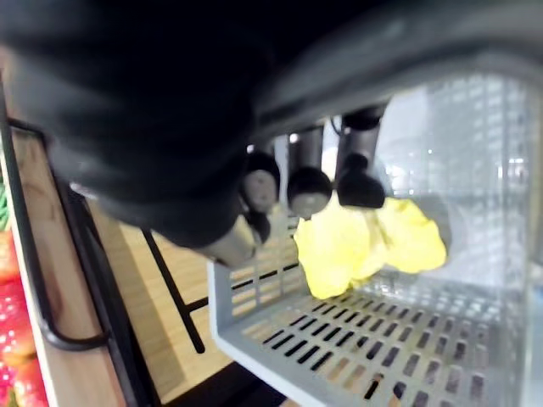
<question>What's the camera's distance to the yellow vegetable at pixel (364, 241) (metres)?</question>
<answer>Around 0.277 metres</answer>
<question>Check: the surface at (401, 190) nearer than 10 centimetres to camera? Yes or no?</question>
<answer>No</answer>
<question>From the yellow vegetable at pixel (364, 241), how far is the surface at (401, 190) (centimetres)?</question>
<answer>Around 7.1 centimetres</answer>
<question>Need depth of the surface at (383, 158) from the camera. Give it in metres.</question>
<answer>Around 0.289 metres</answer>
